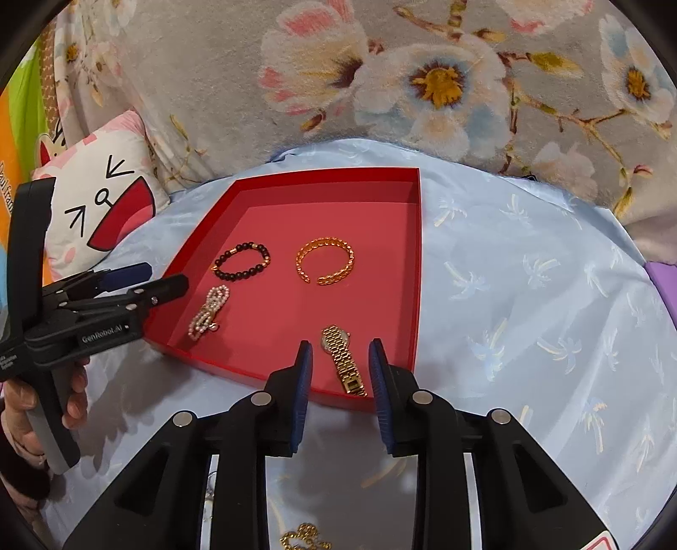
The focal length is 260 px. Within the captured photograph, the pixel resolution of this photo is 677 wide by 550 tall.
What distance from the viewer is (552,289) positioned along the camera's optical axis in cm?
19.5

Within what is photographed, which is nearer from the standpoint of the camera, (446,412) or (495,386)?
(446,412)

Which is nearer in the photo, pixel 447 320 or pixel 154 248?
pixel 447 320

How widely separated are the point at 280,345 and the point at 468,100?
358 millimetres

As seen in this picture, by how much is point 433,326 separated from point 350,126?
0.307 m

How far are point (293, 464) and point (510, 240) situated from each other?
0.288 meters

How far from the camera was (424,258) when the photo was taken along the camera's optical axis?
252 mm

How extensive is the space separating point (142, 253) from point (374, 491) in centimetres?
48.4

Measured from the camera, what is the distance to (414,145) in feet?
1.083

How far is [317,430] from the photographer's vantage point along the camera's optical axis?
16.1 cm

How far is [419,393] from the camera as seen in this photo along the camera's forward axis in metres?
0.077

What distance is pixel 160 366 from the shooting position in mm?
208

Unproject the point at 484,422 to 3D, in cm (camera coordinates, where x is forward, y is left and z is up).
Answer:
(6.4, -4.5, -4.3)

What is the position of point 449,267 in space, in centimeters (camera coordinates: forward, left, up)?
(24.1, -10.7, 1.6)

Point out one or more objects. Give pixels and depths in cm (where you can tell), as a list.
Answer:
- gold link-band wristwatch (342, 359)
- shallow red cardboard tray (414, 270)
- pale blue palm-print cloth (529, 296): 19.9 cm

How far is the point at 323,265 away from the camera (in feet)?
0.847

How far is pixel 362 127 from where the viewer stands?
1.098 feet

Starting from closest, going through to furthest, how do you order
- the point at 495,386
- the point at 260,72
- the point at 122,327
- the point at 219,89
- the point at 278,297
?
the point at 122,327, the point at 495,386, the point at 278,297, the point at 260,72, the point at 219,89
